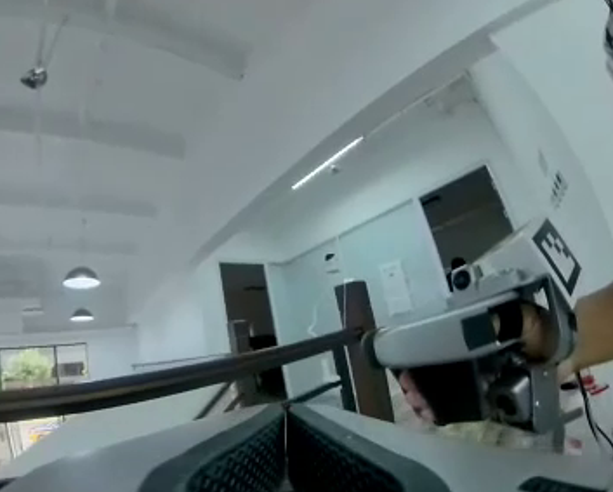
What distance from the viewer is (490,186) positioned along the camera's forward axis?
335.1 cm

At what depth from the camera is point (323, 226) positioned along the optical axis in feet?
16.002

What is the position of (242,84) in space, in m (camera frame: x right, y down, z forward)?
(-0.750, -2.002, 2.955)

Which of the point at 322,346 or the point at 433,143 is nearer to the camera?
the point at 322,346

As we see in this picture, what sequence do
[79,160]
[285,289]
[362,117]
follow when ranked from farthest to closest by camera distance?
[285,289]
[79,160]
[362,117]

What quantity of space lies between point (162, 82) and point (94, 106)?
945mm

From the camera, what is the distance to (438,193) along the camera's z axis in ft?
11.961

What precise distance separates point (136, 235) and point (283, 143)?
183.23 inches

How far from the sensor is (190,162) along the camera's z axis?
379.7 cm

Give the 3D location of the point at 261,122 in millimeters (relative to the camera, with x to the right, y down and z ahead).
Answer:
(-459, -1315, 2664)

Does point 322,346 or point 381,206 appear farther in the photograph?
point 381,206

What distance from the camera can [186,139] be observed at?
3.741 m

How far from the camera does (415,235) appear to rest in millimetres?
3775

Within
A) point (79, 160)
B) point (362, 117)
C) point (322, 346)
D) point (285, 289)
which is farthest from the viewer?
point (285, 289)

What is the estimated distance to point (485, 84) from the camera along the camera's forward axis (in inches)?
91.38

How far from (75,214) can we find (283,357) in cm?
530.5

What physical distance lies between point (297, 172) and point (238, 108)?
1.307 meters

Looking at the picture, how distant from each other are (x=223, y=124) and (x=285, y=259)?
3034mm

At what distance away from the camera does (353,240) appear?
14.686 ft

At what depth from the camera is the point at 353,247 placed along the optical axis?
14.678 ft

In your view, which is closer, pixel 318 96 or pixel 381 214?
pixel 318 96

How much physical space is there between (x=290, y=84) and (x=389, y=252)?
2733mm

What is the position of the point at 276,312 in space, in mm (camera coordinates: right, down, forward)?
(-573, 1291, 4986)
